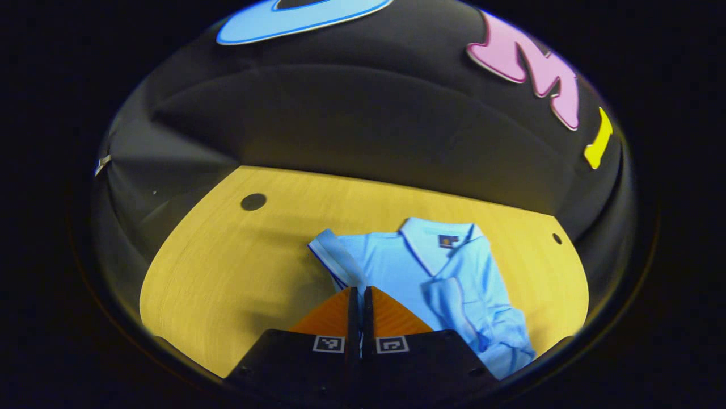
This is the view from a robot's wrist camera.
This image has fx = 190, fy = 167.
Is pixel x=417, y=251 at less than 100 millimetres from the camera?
no

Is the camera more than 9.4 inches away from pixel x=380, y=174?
yes

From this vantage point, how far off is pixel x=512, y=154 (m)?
~0.253 metres

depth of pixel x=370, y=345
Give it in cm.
~6.4 centimetres

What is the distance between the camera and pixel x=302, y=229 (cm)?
~27.7 centimetres

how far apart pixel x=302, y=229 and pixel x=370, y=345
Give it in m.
~0.238 metres

